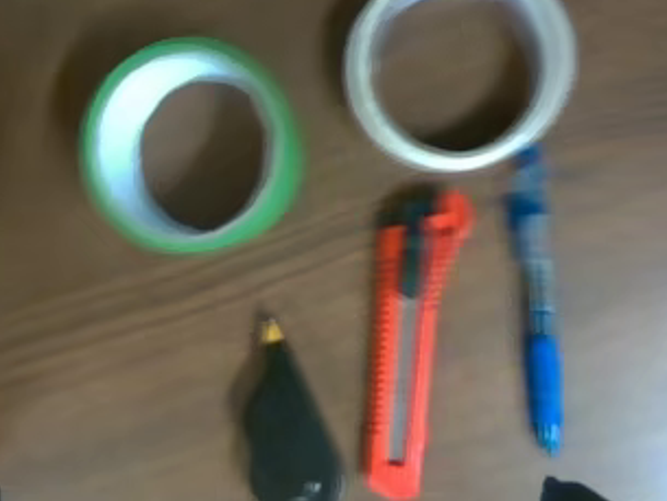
Operator: Planning a pinch grasp on the green tape roll at column 189, row 60: how wide is it?
Robot: ~9.4 cm
Operator: How far away does the pen at column 530, row 180 sit from the point where this was shot?
Robot: ~32.4 cm
